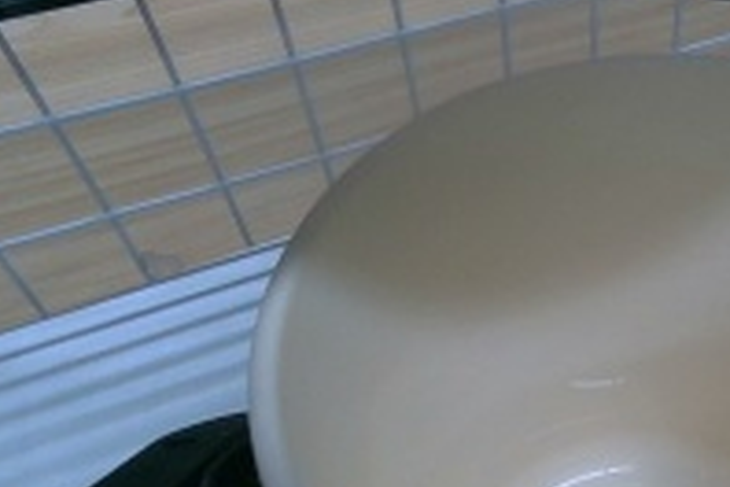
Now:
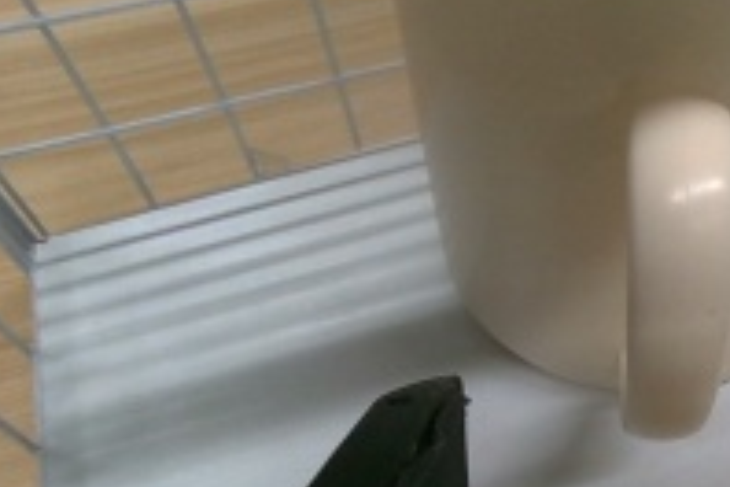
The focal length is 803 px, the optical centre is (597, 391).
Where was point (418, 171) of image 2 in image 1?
hidden
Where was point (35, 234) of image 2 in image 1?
out of view
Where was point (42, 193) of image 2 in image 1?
out of view
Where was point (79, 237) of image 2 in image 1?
out of view
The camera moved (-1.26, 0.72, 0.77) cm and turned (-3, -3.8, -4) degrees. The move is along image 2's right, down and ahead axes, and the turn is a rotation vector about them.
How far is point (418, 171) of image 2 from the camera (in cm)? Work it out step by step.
Same point in image 1: hidden, so can't triangulate
Depth by eye ≈ 19.3 cm
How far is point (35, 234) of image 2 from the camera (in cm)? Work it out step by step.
Same point in image 1: out of view, so can't triangulate
Depth by eye ≈ 18.9 cm
